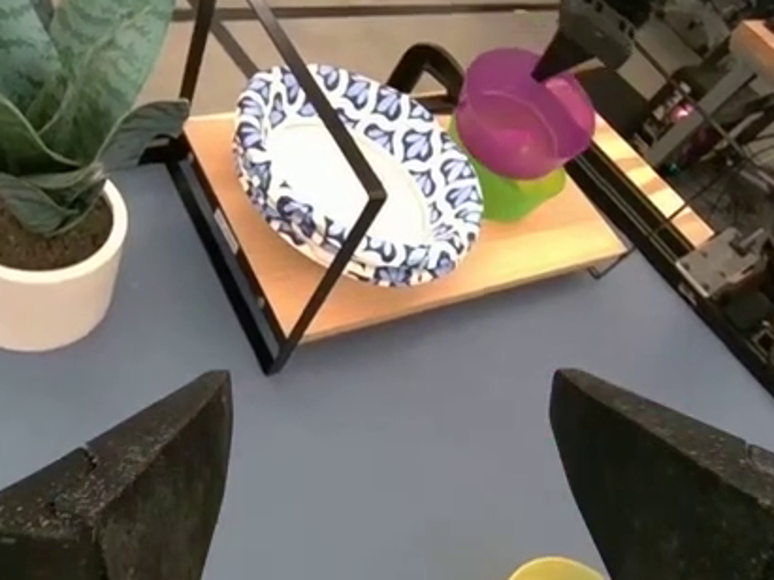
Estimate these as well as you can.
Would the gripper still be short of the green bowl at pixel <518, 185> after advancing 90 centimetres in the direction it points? No
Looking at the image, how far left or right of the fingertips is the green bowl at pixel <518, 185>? I'd say 14.2 centimetres to the right.
